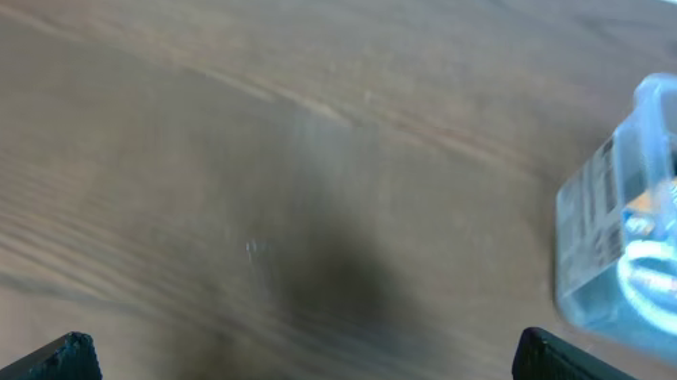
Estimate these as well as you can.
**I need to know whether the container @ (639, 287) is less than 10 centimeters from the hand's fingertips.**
No

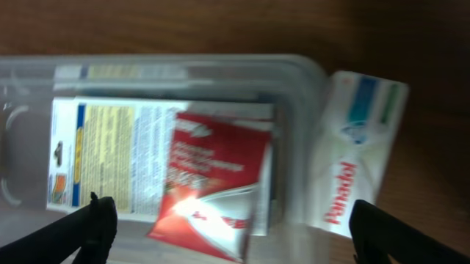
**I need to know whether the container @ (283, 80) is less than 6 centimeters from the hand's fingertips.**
No

